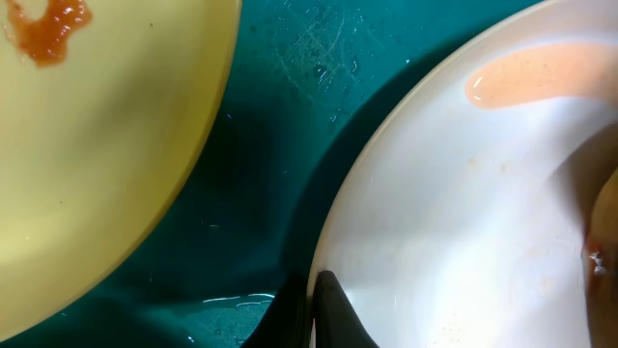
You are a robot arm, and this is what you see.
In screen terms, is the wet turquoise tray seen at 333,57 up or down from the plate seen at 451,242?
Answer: up
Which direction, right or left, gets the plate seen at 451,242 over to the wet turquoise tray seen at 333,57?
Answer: left
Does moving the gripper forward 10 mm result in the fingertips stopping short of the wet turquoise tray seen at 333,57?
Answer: yes
